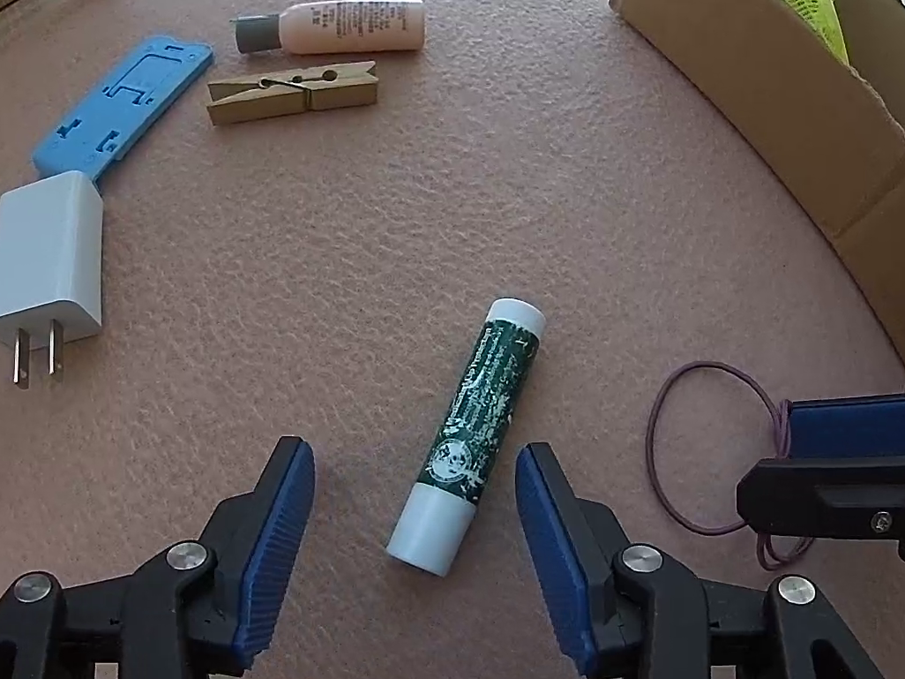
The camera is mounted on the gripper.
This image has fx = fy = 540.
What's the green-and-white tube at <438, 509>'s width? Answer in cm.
around 1.4 centimetres

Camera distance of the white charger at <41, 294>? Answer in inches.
around 4.8 inches

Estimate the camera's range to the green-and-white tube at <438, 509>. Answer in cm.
around 11.7 centimetres

